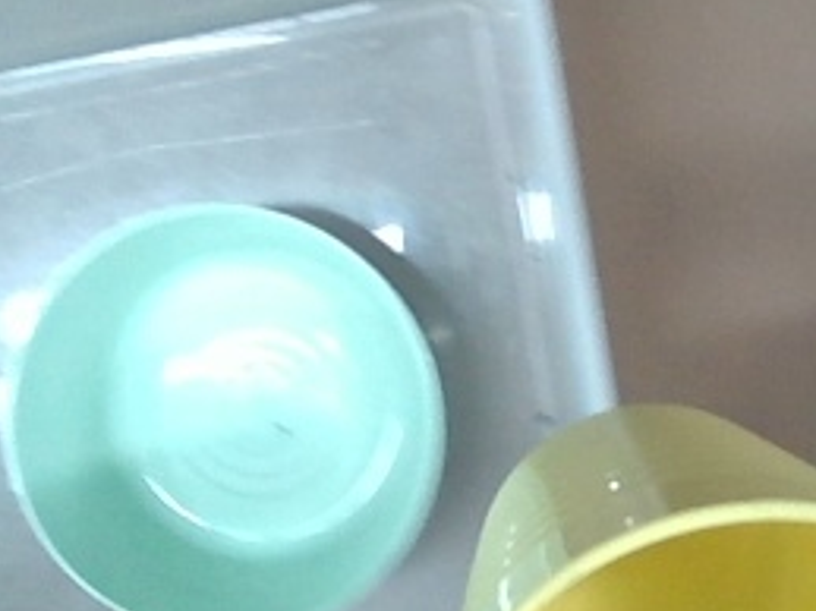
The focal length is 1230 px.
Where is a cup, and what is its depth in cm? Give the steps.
Location: (225, 429)
Edge pixels: (11, 422), (442, 422)
Apparent size = 442 − 11 = 431 px
Physical size ≈ 12.7 cm
Depth = focal length × physical size / apparent size = 1230 × 12.7 / 431 = 36.2 cm
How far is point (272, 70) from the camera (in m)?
0.368
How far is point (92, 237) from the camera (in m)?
0.374
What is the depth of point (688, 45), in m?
0.366
